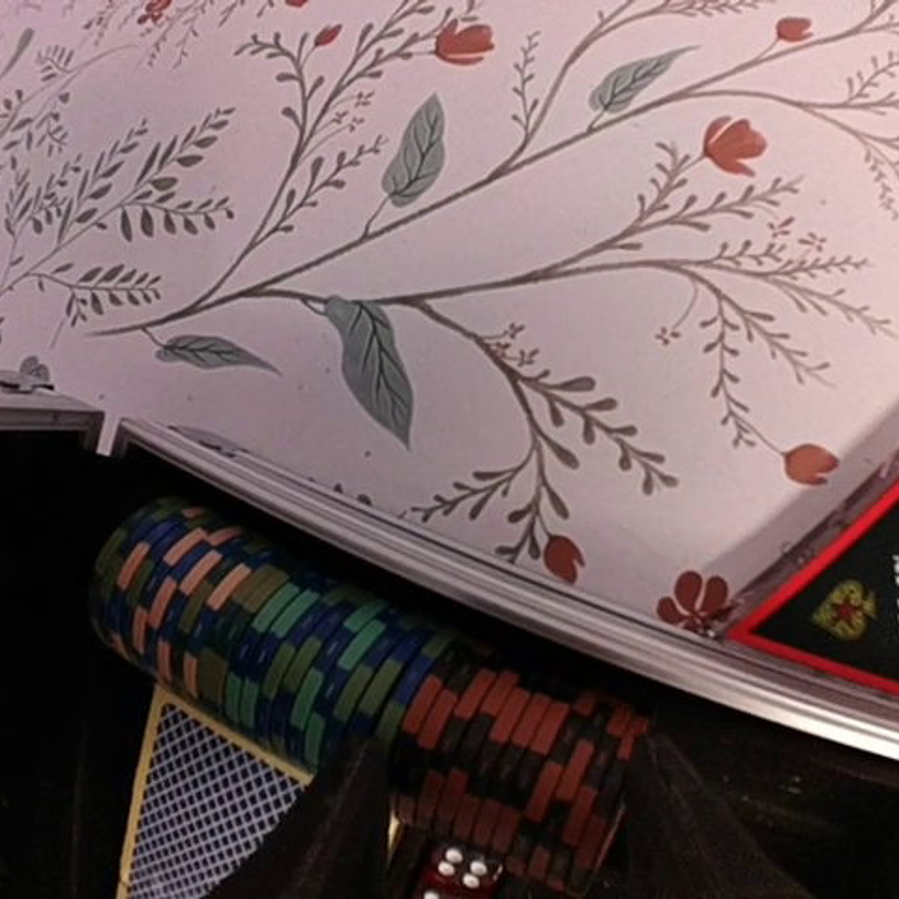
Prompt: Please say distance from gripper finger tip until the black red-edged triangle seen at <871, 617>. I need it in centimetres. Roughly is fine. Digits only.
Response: 8

